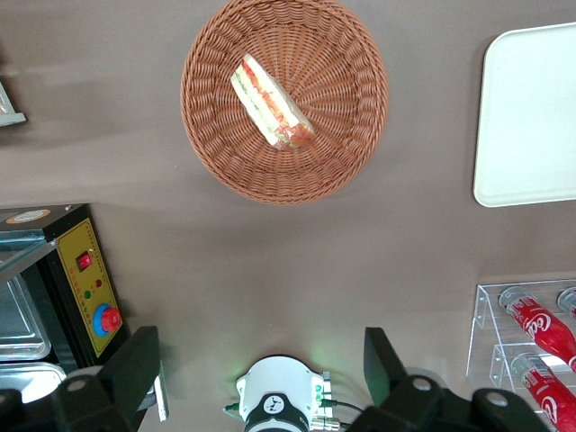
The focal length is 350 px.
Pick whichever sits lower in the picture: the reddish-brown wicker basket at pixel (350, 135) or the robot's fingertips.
the robot's fingertips
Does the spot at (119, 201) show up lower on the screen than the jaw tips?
no
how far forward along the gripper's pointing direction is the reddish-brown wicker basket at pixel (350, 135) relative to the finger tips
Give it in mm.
approx. 401 millimeters
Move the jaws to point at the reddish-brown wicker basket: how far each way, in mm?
right: 107 millimeters, up: 120 millimeters
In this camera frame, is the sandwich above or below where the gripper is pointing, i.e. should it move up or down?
up
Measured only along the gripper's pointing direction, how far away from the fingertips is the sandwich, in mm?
approx. 313 millimeters
